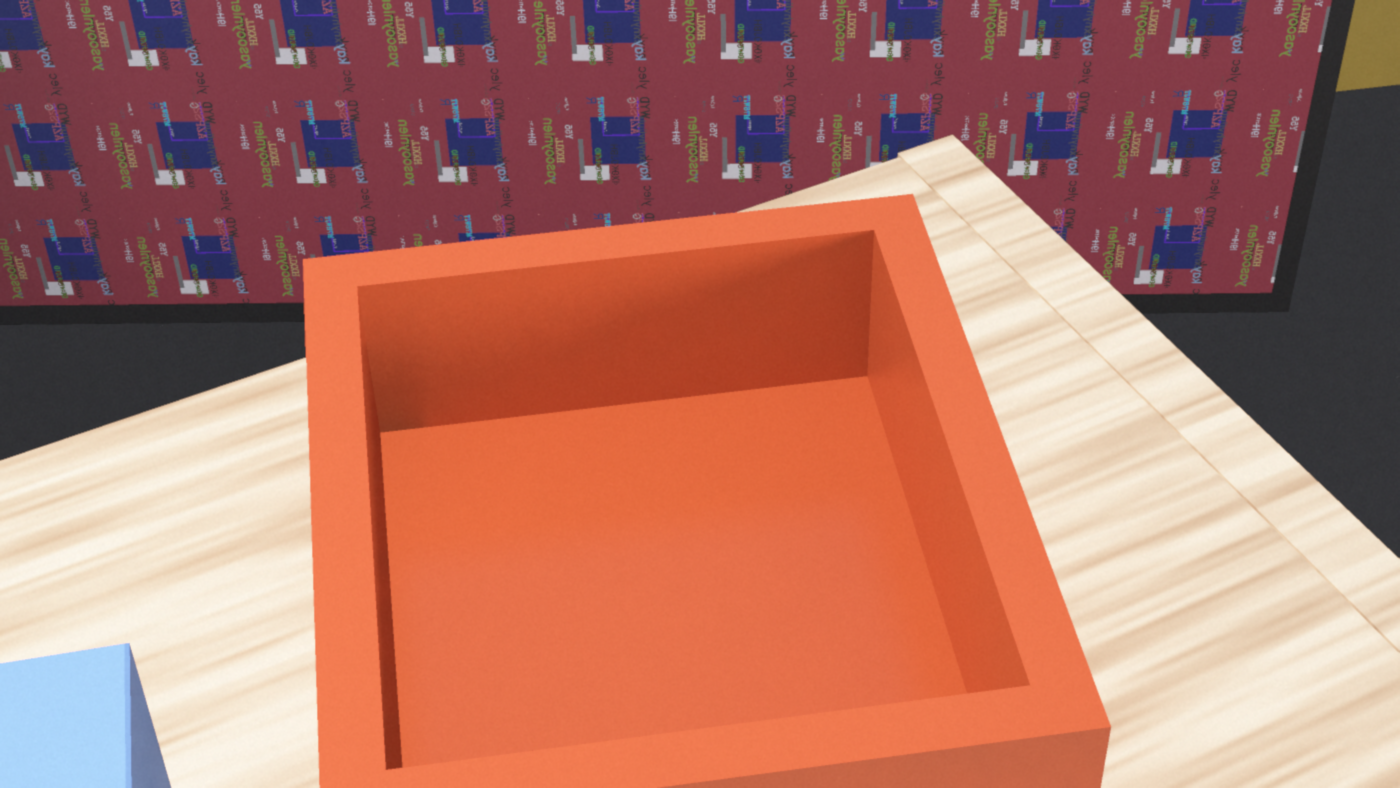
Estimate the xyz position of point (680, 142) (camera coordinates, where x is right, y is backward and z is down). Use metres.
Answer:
(-0.008, -0.865, -0.099)

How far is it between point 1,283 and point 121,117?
0.349 feet

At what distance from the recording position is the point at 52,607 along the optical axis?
286 mm

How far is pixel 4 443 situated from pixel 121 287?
0.608ft

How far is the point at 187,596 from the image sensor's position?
0.29m

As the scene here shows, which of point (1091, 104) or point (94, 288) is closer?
point (1091, 104)

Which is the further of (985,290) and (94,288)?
(94,288)

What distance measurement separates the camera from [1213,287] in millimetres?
914

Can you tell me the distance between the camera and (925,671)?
0.892 ft

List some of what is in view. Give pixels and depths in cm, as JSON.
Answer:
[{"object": "tray", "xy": [676, 518], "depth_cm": 29.2}]

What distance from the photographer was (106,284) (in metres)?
0.92

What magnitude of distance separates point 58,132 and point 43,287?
3.23 inches

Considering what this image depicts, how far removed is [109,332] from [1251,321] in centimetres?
58.0

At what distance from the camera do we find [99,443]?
30.9cm

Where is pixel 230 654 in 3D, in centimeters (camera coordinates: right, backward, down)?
(-6.0, -28.0, 3.3)

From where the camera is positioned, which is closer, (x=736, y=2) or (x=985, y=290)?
(x=985, y=290)

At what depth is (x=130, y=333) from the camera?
1119 millimetres

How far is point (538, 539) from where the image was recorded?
290mm
